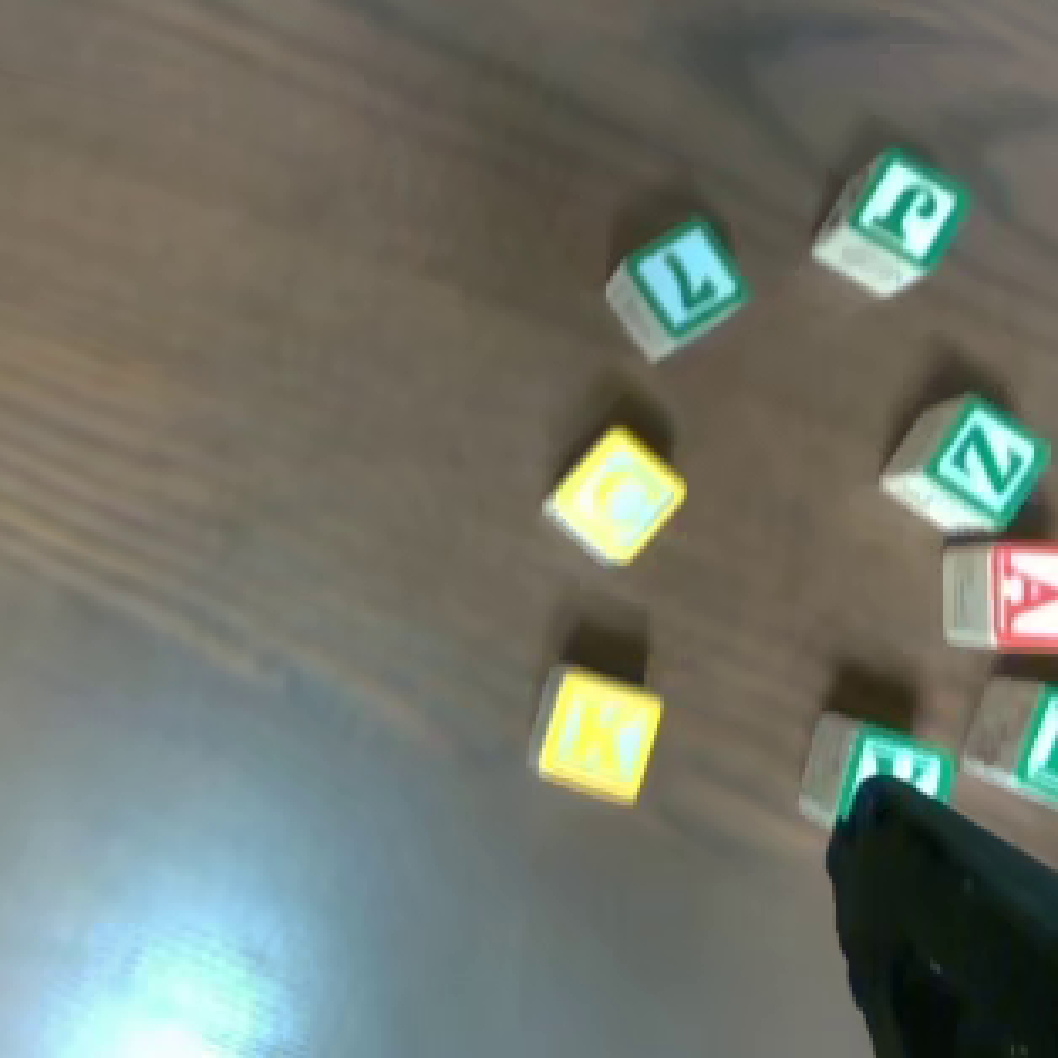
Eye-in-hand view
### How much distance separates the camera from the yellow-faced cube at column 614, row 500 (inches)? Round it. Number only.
13

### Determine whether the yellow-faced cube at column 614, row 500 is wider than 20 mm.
Yes

